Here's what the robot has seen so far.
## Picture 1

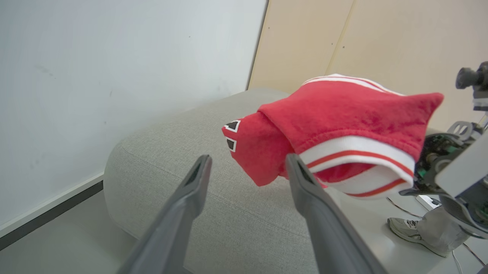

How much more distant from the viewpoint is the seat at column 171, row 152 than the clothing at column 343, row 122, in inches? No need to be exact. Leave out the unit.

11

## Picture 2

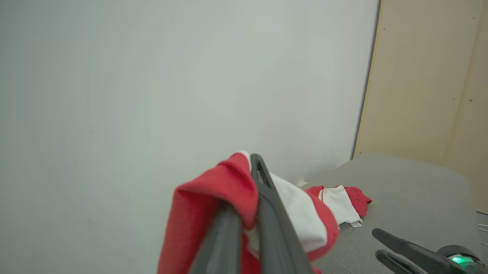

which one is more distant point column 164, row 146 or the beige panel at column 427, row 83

beige panel at column 427, row 83

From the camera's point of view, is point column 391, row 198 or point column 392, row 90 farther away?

point column 392, row 90

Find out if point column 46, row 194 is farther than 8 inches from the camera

Yes.

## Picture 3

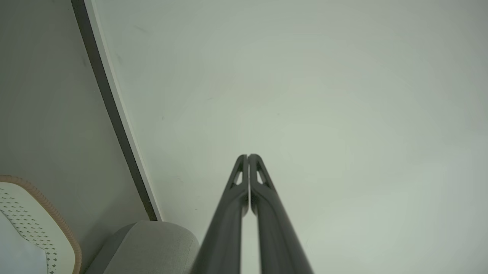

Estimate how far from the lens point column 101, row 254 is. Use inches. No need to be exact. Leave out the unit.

23

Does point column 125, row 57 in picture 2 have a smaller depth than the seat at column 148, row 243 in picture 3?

Yes.

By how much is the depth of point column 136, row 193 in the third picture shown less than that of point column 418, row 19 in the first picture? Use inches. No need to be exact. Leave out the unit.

10

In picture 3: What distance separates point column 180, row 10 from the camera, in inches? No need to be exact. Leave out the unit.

20

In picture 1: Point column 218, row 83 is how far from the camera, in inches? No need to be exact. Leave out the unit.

47

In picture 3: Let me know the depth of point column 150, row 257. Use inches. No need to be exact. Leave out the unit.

22

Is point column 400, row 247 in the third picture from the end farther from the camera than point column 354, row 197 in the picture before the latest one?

Yes.

